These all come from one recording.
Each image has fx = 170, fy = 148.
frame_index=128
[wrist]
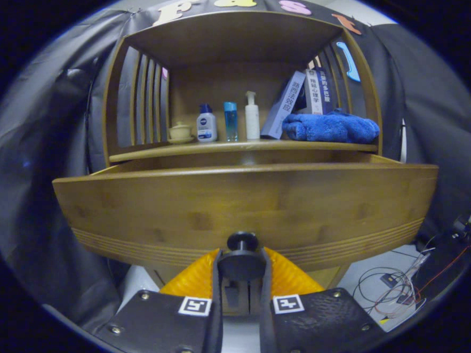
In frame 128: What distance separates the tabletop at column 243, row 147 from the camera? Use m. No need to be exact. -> 0.27 meters
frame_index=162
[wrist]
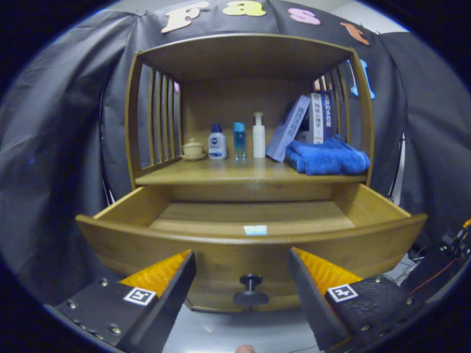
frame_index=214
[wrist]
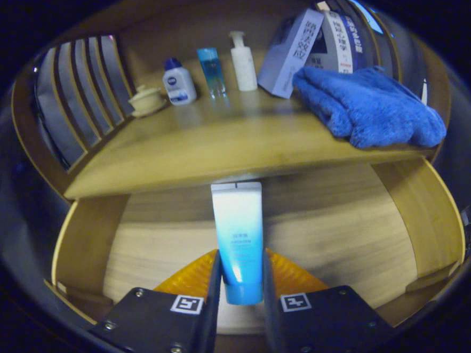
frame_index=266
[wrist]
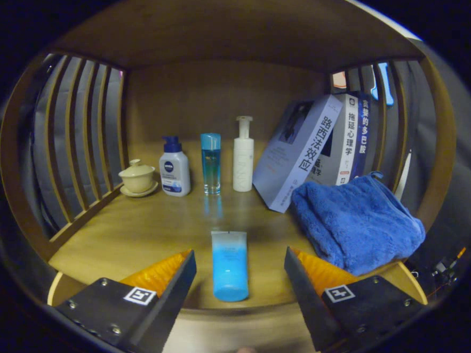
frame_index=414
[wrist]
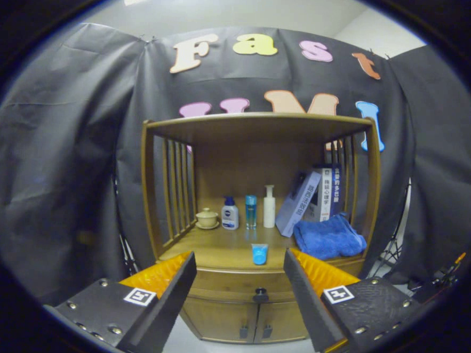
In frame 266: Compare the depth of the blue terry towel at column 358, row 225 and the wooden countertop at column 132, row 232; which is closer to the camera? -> the blue terry towel
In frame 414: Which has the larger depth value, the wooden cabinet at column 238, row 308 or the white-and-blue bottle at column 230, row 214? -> the white-and-blue bottle
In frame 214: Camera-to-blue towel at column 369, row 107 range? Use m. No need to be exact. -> 0.11 meters
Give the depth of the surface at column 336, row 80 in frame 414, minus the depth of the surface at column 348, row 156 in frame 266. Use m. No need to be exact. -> 0.38 meters
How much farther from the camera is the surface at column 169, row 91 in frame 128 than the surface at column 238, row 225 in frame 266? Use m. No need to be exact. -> 0.31 meters
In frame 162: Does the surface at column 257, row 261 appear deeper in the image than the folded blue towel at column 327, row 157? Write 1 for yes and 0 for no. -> 0
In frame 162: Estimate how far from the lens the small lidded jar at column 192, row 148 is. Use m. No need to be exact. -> 0.58 meters
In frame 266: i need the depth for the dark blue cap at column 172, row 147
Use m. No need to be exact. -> 0.32 meters
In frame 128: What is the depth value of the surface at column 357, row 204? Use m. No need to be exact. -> 0.14 meters
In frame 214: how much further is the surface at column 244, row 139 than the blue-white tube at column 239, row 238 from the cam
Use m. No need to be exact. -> 0.05 meters
